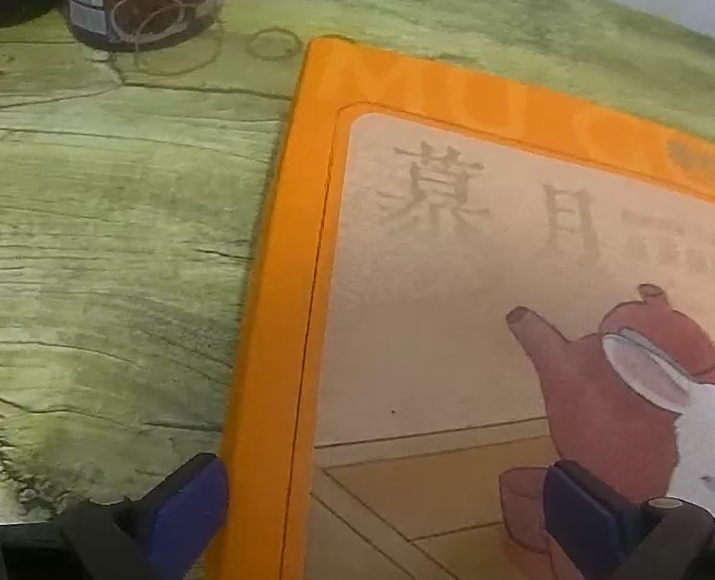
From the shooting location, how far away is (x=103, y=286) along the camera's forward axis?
0.248 metres

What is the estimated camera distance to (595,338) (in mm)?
204

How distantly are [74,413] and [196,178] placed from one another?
0.119 meters

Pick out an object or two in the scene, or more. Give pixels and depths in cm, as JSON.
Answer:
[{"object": "flat orange box", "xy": [557, 304], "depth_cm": 20.8}]

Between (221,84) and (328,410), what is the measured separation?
0.693 feet

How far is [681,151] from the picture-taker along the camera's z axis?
0.265m

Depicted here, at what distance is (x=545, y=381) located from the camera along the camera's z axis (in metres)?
0.192

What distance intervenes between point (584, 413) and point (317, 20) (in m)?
0.279

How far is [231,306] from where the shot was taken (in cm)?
25.3

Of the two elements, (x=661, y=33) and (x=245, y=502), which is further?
(x=661, y=33)

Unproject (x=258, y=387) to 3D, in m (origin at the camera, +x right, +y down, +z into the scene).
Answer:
(-0.027, 0.026, 0.172)

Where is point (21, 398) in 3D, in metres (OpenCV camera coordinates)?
(-0.127, 0.040, 0.217)

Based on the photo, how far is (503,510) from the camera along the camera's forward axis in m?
0.167

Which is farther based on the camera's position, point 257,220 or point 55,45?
point 55,45

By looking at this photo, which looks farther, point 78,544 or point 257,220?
point 257,220

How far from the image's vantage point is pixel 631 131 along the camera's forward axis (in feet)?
0.861

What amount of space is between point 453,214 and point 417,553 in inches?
4.45

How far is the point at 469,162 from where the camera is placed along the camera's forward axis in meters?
0.232
